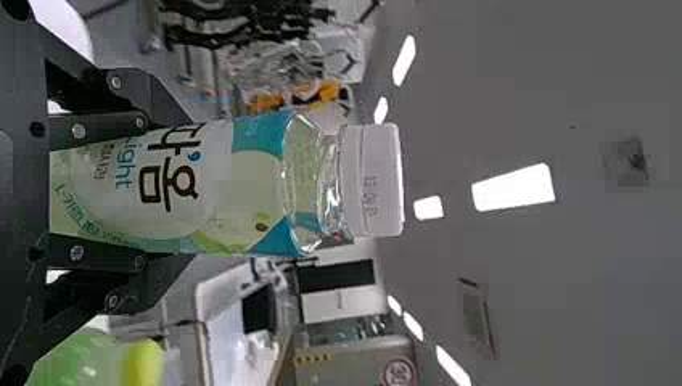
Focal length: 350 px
what's the gap in depth from the labelled bottle at pixel <250, 188> to the spot at <554, 20>
Reply in plain English. -> My estimate is 2.25 m.
what's the gap in depth from the spot at <488, 330> to the spot at <369, 346>
Reply in plain English. -> My estimate is 3.40 m.
what's the gap in depth from the spot at <160, 41> to the spot at <480, 113>
Reply in plain English. -> My estimate is 0.78 m.
what's the gap in depth from the spot at <571, 169> to the spot at <549, 353>
Reply in plain English. -> My estimate is 0.41 m.
How far do you reckon the labelled bottle at pixel <250, 188> is from the spot at <571, 169>? Reply in plain English. -> It's about 2.70 m.
